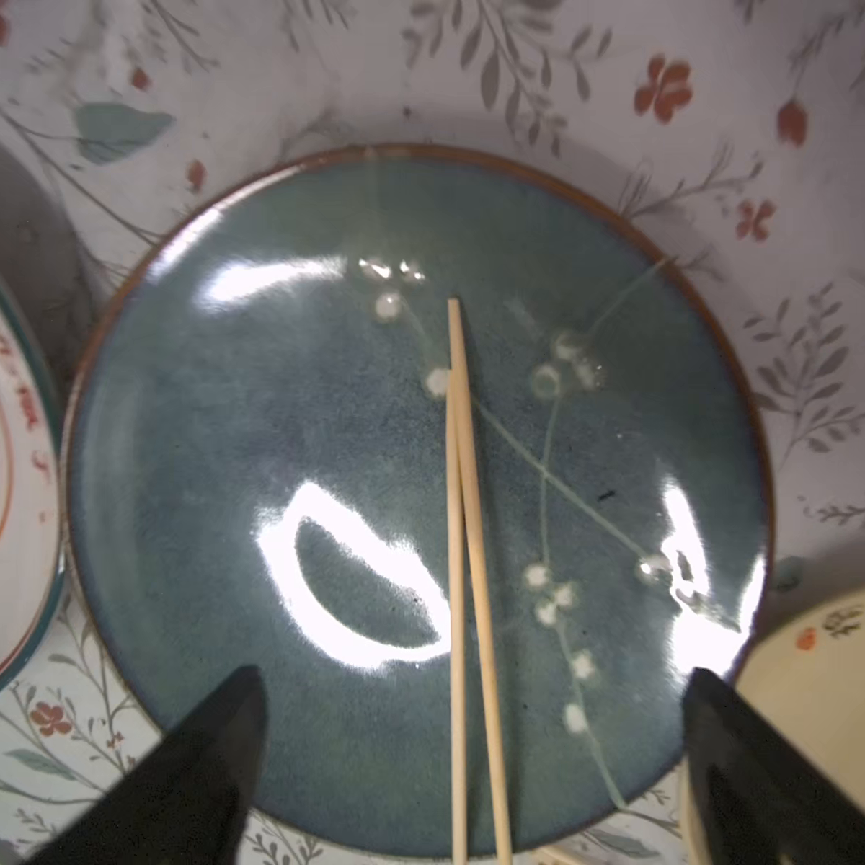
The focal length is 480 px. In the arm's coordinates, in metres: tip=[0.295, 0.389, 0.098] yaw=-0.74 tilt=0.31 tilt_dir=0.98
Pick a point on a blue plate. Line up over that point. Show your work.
Blue plate: pixel (236, 448)
Spot straight below the gripper: (486, 554)
Gap right in the picture ≈ -0.082 m
Gap up in the picture ≈ 0.032 m
Picture right, in the arm's axes = (cos(yaw), sin(yaw)) = (cos(-0.74), sin(-0.74)) = (0.738, -0.674)
Picture up, in the arm's axes = (-sin(yaw), cos(yaw)) = (0.674, 0.738)
Move = gap right × picture right + gap up × picture up = -0.082 × (0.738, -0.674) + 0.032 × (0.674, 0.738) = (-0.039, 0.079) m
Target = tip + move = (0.295, 0.389) + (-0.039, 0.079) = (0.256, 0.468) m
Distance to move = √((-0.039)² + 0.079²) = 0.088 m
Already lined up (within 0.02 m)? 0.088 ≥ 0.02, so no
